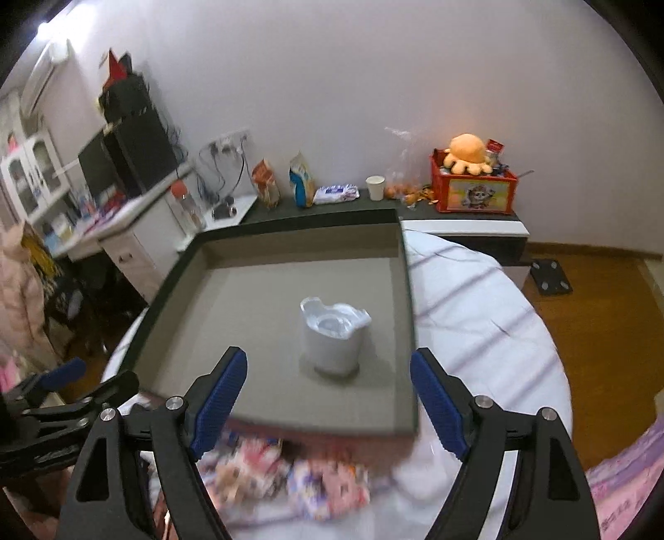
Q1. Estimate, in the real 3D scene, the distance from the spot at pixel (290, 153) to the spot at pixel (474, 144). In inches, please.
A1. They're about 30.3 inches apart.

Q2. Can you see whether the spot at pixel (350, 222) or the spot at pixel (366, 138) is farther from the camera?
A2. The spot at pixel (366, 138), I'd say.

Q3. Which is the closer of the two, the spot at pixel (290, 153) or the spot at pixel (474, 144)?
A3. The spot at pixel (474, 144) sits closer.

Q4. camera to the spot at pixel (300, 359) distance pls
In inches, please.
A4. 9.1 inches from the camera.

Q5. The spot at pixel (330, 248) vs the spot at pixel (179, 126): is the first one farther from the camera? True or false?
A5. False

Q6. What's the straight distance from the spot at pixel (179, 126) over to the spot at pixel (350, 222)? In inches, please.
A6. Close to 49.3 inches.

